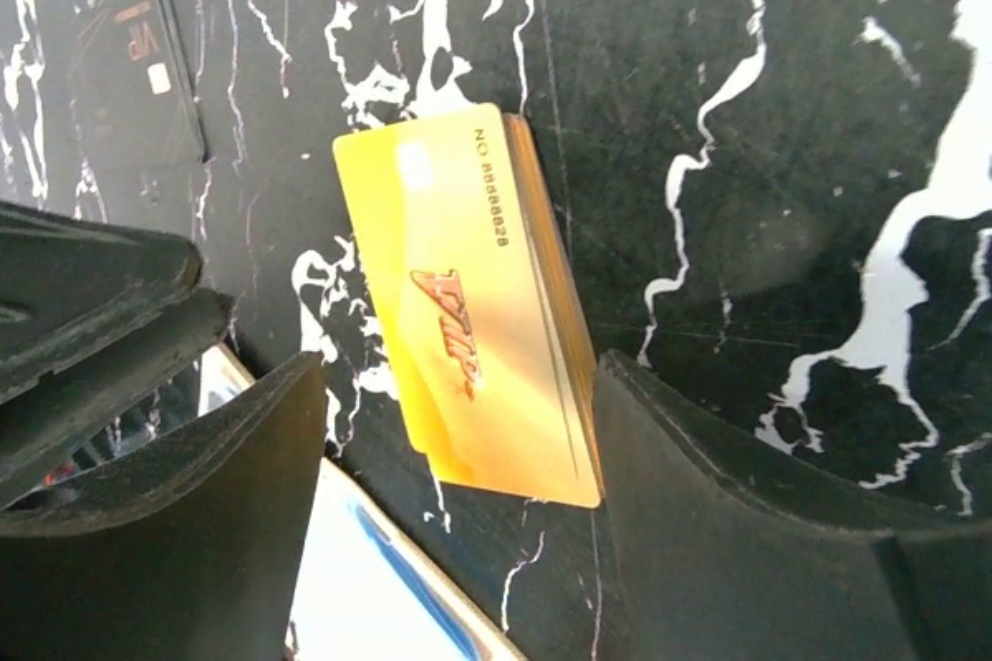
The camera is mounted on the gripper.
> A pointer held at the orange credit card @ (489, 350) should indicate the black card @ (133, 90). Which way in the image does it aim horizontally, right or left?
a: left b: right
a
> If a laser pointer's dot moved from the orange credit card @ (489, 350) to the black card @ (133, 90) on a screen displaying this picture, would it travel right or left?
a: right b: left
b
